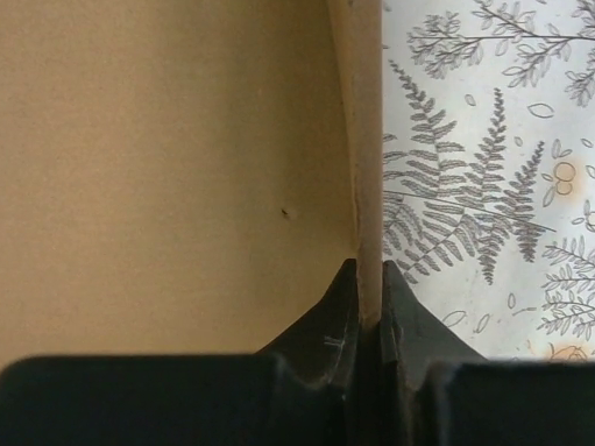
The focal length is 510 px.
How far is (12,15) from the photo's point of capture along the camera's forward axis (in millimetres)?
160

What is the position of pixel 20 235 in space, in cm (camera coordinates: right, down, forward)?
(-9.0, 0.4, 18.0)

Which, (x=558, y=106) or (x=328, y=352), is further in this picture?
(x=558, y=106)

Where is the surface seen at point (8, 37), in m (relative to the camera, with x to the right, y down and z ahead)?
(-0.085, -0.055, 0.162)

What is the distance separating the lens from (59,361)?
0.037 meters

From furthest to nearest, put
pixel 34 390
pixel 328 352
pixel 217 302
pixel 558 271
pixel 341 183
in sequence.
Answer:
pixel 558 271
pixel 217 302
pixel 341 183
pixel 328 352
pixel 34 390

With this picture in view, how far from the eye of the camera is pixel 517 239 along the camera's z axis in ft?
0.642

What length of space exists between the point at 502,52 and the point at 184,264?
14.1 cm

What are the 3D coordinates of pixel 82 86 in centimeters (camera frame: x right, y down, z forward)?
(-6.4, -4.2, 16.3)

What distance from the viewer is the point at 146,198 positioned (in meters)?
0.169

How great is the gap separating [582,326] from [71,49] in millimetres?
215

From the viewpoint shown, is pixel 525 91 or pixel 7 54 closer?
pixel 7 54

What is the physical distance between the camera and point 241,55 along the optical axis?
152 mm

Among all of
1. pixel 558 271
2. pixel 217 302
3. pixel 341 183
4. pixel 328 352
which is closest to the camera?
pixel 328 352

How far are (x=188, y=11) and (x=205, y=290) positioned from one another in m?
0.088

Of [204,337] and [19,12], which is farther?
[204,337]

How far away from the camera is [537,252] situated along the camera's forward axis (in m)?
0.196

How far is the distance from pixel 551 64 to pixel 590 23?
0.023 metres

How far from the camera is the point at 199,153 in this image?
0.533 feet

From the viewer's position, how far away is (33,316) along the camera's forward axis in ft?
0.624

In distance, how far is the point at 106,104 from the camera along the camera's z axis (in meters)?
0.163

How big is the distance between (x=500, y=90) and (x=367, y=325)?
0.433ft
